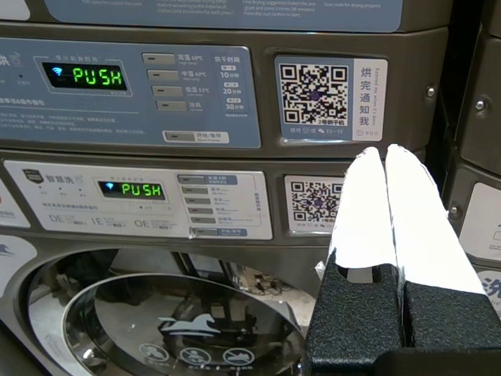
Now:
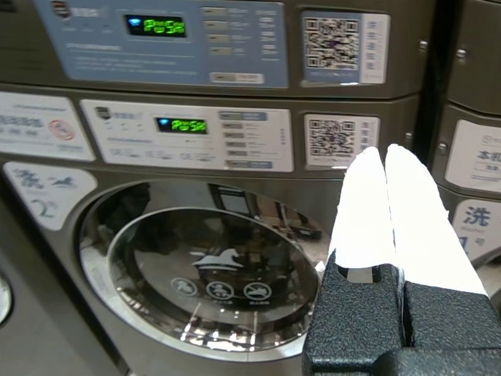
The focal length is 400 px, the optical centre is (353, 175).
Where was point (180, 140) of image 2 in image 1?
[132, 205]
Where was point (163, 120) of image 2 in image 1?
[109, 184]
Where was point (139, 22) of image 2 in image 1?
[63, 71]
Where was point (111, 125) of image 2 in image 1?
[45, 189]
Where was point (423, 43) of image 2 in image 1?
[431, 91]
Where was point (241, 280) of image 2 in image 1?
[219, 346]
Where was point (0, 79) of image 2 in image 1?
out of view
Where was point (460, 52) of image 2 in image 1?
[478, 103]
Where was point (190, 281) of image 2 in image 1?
[160, 347]
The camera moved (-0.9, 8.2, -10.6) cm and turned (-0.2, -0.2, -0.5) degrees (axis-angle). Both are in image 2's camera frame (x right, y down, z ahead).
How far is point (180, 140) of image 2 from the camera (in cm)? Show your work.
Match in image 1: (132, 205)
Lens distortion: small
With the camera's turn undone = (132, 205) rotated by (0.2, 0.2, 0.5) degrees = (134, 202)
Parallax in y = 202 - 140 = 62 px
Pixels from centre = 202 - 175 = 27 px
Depth = (focal length × move down - pixels from centre × move ahead) / parallax = (400 × 8.2 - 27 × (-10.6)) / 62 = (3280 - (-286.2)) / 62 = 3566.2 / 62 = 57.5 cm
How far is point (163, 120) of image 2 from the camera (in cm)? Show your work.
Match in image 1: (109, 184)
Lens distortion: small
With the camera's turn undone = (109, 184) rotated by (0.2, 0.2, 0.5) degrees = (111, 180)
Parallax in y = 180 - 120 = 60 px
Pixels from centre = 180 - 175 = 5 px
Depth = (focal length × move down - pixels from centre × move ahead) / parallax = (400 × 8.2 - 5 × (-10.6)) / 60 = (3280 - (-53)) / 60 = 3333 / 60 = 55.5 cm
